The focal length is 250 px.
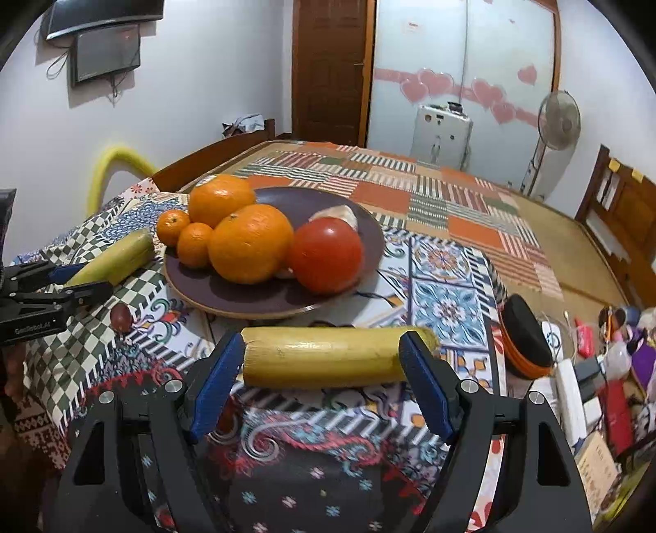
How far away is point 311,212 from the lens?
266 mm

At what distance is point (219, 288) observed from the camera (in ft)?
0.59

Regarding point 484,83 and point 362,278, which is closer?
point 362,278

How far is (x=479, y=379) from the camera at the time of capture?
13.8cm

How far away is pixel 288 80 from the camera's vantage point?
2.17m

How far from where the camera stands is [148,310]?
0.17 metres

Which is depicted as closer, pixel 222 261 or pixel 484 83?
pixel 222 261

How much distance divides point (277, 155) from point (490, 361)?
1133mm

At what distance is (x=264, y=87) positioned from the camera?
192.4cm

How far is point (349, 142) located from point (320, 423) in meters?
2.78

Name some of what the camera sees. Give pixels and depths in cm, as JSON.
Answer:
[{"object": "dark plate", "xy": [246, 299], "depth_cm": 17.2}, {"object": "tomato", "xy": [326, 254], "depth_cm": 14.6}]

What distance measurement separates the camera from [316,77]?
2078mm

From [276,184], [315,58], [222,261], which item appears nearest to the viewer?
[222,261]

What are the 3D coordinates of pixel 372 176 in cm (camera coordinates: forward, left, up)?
(88.0, -19.3, 35.4)

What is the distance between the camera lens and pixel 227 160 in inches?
39.20

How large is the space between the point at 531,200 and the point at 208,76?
217.1cm

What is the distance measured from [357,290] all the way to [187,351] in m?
0.14

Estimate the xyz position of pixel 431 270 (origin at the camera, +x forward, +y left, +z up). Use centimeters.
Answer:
(22.1, -10.4, 0.2)
